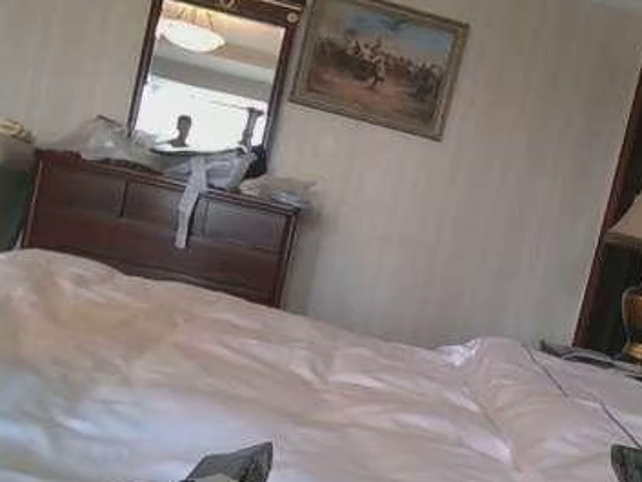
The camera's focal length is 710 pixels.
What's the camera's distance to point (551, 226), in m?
3.77 m
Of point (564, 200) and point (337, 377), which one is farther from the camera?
point (564, 200)
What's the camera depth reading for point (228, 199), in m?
3.31 m
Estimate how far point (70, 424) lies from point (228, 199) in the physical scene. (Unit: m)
2.58 m
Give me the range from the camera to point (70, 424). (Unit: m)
0.76 m
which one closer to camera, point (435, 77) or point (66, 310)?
point (66, 310)
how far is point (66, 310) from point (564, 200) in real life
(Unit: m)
3.05 m
